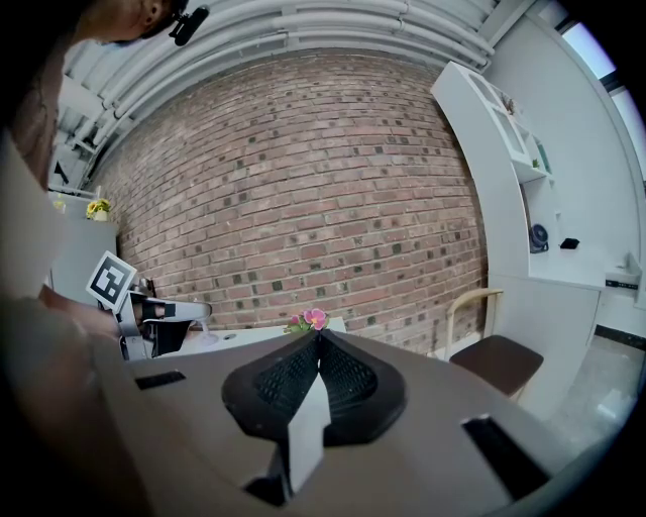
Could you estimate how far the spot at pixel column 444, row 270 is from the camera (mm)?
That's 655 millimeters.
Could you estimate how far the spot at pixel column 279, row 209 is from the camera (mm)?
That's 619 millimeters.
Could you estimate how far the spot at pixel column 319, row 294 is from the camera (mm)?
That's 634 millimeters.
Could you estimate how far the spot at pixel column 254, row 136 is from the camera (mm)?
That's 605 millimeters.
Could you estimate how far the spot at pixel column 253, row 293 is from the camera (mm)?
That's 626 millimeters.
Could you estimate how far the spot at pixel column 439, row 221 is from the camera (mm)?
That's 647 millimeters.
